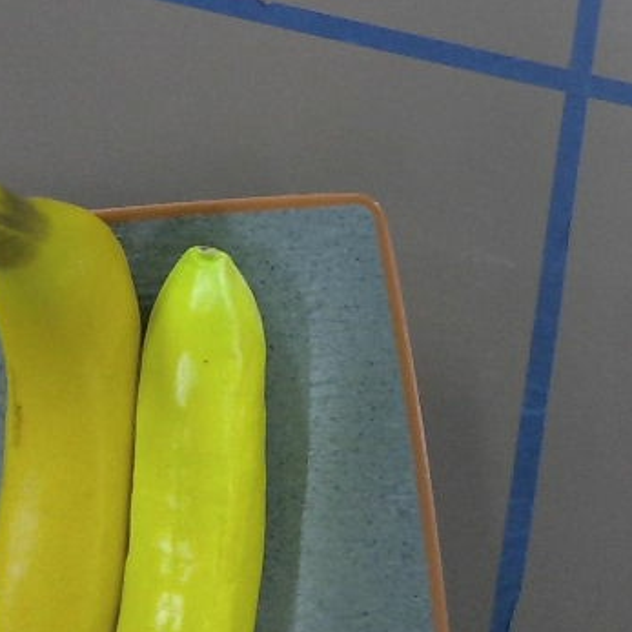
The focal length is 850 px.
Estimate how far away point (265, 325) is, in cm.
27.2
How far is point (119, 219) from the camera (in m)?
0.26
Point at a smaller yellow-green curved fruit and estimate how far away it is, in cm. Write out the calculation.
Position in the image: (199, 459)
Opposite edges: (135, 455), (264, 468)
Apparent size = sqrt((264 - 135)^2 + (468 - 455)^2) = 130 px
True size: about 3.7 cm
Depth = focal length * true size / apparent size = 850 * 3.7 / 130 = 24.2 cm
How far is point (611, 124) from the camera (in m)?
0.36
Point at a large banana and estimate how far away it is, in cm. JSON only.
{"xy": [66, 312], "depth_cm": 22.2}
